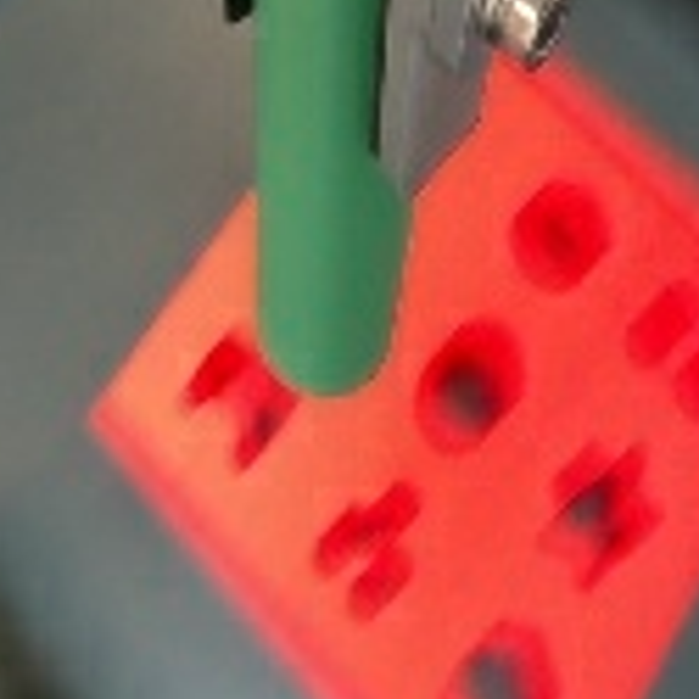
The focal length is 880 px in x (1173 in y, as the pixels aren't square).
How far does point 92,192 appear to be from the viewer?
466mm

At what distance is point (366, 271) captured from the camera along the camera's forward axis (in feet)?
0.557

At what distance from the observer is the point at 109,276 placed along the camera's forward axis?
0.456 metres

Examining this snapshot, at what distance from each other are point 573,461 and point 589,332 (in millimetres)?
44

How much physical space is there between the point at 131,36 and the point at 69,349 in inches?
5.59

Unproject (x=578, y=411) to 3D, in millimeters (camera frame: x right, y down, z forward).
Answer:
(98, 19, 384)

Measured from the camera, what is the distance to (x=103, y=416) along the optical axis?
388 millimetres

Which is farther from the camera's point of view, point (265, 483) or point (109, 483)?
point (109, 483)

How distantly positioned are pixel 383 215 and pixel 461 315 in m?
0.238

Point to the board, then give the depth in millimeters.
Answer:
[494,427], 384 millimeters

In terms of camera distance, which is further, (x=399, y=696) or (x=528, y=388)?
(x=528, y=388)

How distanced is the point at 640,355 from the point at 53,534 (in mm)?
282

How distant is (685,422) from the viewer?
382 mm

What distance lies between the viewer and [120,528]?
16.86 inches

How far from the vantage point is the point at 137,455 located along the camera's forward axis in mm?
385

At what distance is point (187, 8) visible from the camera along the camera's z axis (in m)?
0.489

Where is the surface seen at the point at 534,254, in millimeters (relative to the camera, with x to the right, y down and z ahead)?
(89, -36, 430)
